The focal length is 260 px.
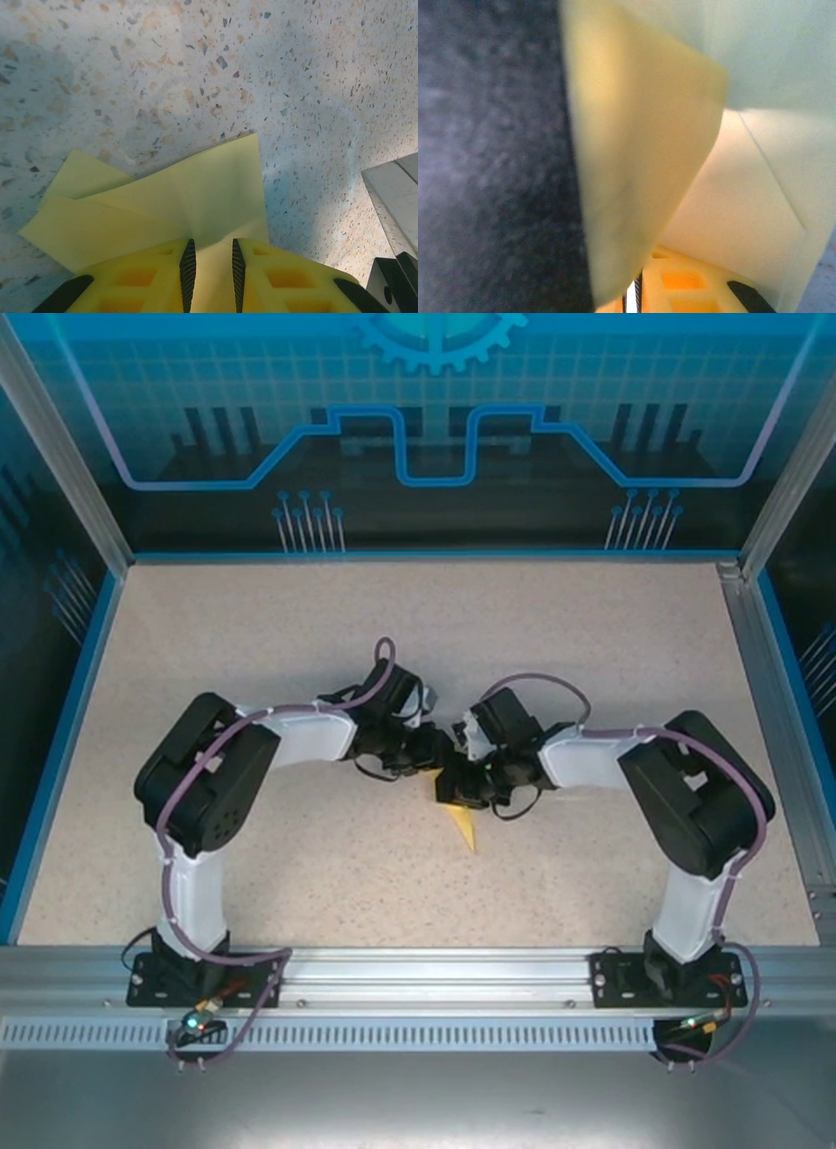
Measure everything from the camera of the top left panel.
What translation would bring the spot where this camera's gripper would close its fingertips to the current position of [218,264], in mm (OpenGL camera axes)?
(3, -11, -12)

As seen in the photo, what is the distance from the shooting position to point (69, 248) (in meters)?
0.068

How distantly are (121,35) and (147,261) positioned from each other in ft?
0.199

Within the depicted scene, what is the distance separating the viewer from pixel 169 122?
79mm

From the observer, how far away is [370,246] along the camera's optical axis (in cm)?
22.4

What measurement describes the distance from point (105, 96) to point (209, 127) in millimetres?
36

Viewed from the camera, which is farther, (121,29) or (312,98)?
(312,98)

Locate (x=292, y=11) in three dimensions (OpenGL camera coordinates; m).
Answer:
(0.034, 0.059, -0.102)

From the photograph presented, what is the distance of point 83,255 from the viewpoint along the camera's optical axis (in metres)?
0.070

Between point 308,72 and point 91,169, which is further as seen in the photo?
point 308,72

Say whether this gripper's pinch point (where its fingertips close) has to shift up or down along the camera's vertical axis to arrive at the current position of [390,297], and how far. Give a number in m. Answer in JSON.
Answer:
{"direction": "down", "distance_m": 0.022}

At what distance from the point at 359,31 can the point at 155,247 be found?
150 mm

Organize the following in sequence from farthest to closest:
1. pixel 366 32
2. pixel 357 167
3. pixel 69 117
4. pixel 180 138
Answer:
pixel 357 167, pixel 366 32, pixel 180 138, pixel 69 117

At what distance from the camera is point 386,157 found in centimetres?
20.2

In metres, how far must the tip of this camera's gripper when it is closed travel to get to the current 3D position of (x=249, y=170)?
0.034

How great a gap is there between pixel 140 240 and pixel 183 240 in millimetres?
15

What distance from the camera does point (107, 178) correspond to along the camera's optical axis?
0.070 meters

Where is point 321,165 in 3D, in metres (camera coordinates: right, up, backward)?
(0.063, -0.005, -0.141)

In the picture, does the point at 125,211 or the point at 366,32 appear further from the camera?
the point at 366,32

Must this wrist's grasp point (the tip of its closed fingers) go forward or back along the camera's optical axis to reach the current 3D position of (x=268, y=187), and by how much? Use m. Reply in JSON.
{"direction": "forward", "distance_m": 0.023}

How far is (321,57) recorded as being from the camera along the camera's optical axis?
0.120 meters

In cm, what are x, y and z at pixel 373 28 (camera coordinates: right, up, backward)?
(9.6, 7.5, -14.7)

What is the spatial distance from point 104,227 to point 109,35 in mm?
51

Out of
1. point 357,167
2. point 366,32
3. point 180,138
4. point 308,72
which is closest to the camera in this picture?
point 180,138

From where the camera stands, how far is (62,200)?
65mm

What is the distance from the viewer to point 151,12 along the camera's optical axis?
6.9 centimetres
